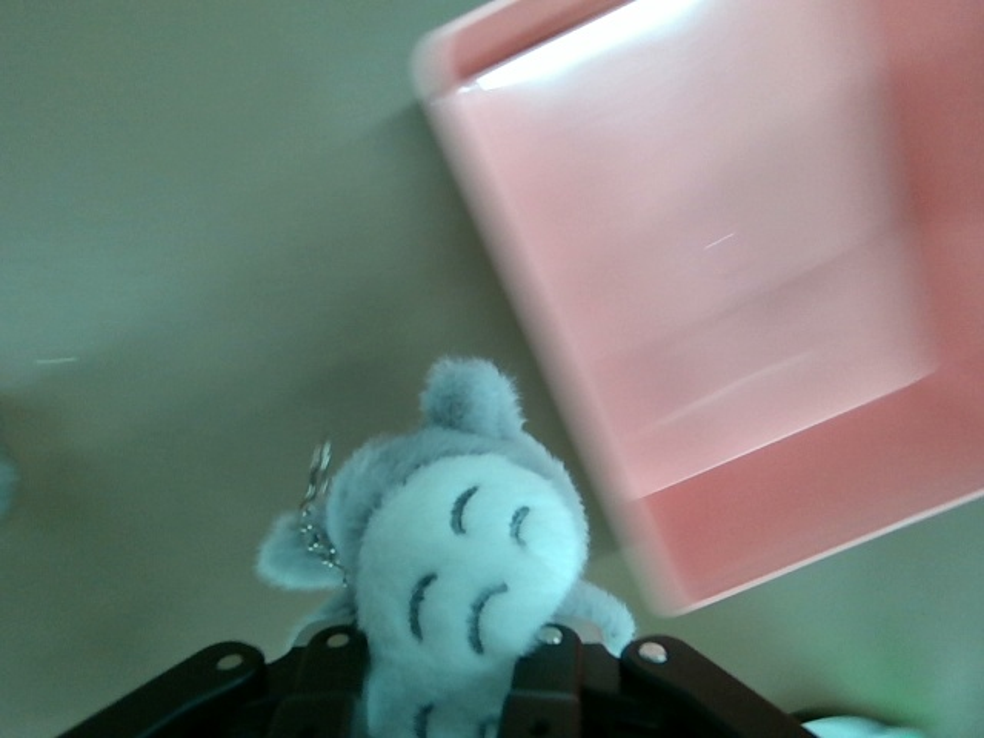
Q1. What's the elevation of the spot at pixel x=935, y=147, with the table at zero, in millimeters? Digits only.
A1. 32

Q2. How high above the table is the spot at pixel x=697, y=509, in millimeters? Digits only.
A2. 32

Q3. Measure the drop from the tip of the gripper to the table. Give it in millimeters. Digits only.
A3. 225

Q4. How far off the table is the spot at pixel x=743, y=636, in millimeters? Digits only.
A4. 0

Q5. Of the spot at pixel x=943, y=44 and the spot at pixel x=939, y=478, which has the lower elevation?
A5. spot at pixel x=943, y=44

